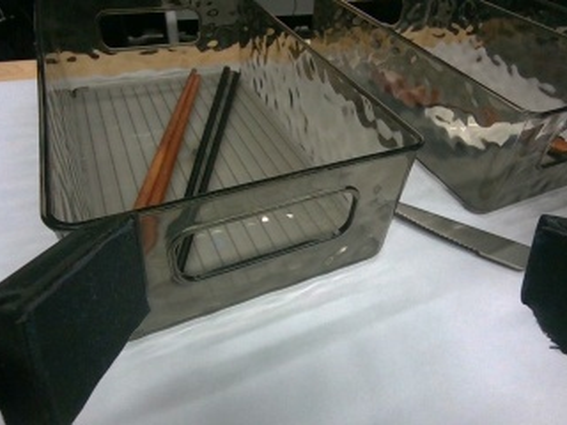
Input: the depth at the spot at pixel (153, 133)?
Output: 29.7 cm
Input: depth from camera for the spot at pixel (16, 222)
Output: 22.8 cm
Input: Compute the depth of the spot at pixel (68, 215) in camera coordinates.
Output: 15.5 cm
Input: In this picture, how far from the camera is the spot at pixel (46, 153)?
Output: 14.9 cm
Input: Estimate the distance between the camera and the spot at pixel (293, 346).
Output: 18.0 cm
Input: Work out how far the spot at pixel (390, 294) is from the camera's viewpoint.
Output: 20.3 cm
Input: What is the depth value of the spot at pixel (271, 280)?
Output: 19.2 cm
